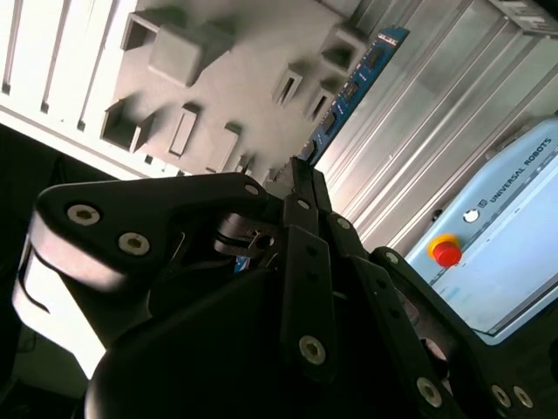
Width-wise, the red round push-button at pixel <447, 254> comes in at 3.5 cm.
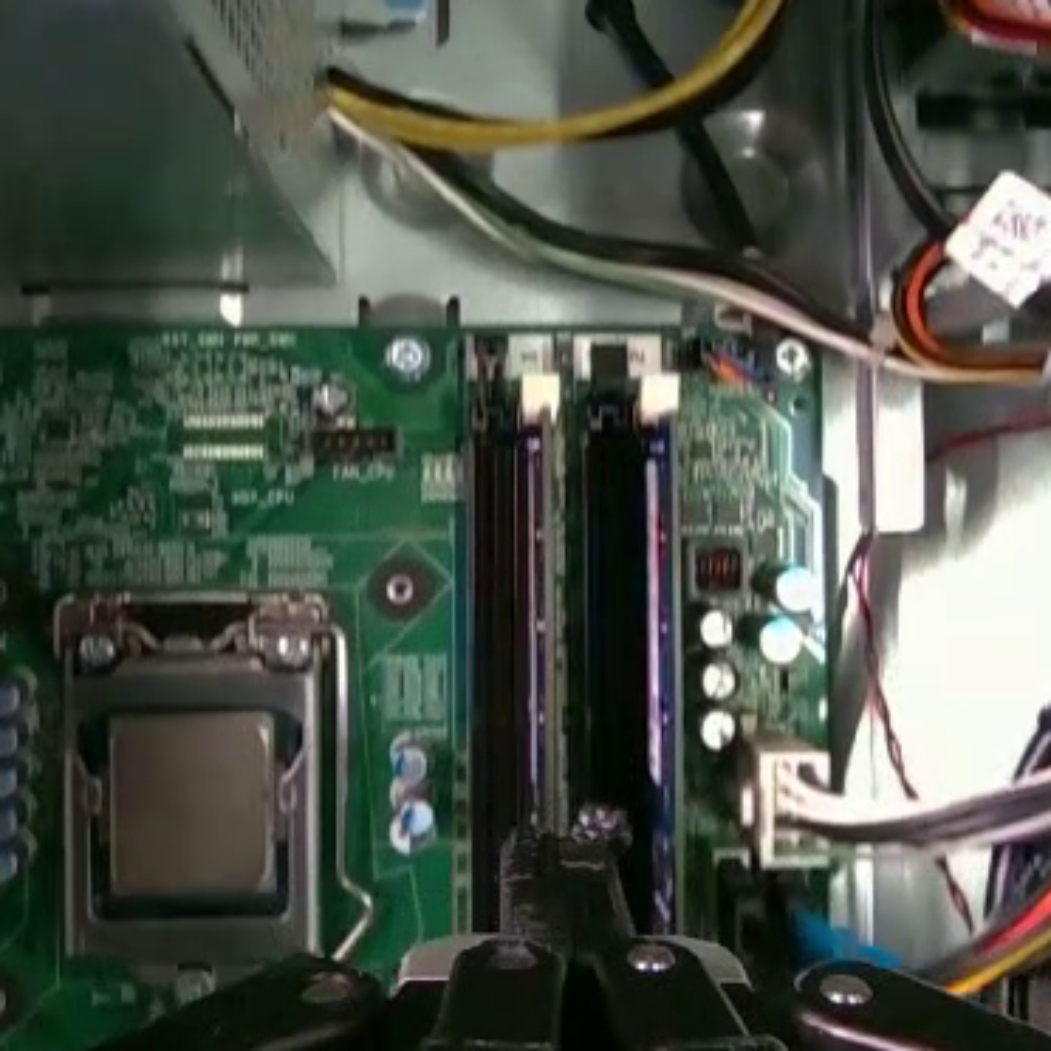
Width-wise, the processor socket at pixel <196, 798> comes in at 3.0 cm.
